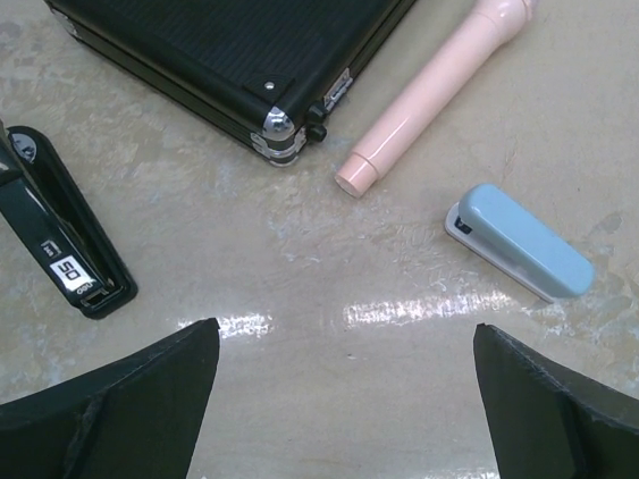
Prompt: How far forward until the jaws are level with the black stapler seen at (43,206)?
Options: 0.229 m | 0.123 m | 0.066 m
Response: 0.123 m

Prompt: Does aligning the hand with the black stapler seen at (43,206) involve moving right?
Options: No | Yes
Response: No

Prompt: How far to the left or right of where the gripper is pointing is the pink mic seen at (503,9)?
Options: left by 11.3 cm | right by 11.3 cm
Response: right by 11.3 cm

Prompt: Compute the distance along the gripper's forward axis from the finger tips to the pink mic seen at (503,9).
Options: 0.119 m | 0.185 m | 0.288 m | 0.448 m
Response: 0.288 m

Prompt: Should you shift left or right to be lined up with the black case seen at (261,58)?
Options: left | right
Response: left

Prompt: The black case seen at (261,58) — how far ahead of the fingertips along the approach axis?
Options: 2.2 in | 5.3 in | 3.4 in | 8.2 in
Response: 8.2 in

